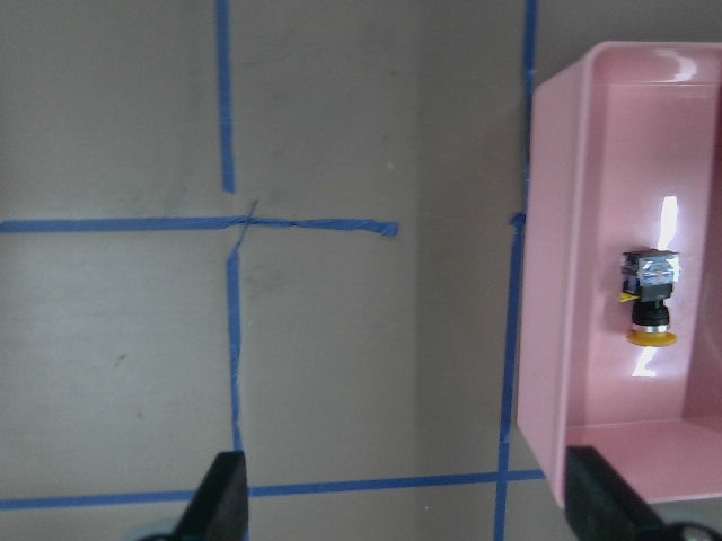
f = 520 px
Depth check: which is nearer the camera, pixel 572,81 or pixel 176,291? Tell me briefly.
Pixel 572,81, by the look of it.
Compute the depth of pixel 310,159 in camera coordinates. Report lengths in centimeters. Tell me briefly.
41.1 centimeters from the camera.
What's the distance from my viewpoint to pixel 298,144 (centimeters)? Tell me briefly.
Estimated at 40.8 centimeters.
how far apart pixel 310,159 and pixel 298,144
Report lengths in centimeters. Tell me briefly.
Just about 1.5 centimeters.
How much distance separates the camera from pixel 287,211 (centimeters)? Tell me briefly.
Around 41.7 centimeters.
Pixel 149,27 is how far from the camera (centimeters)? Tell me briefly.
38.3 centimeters.
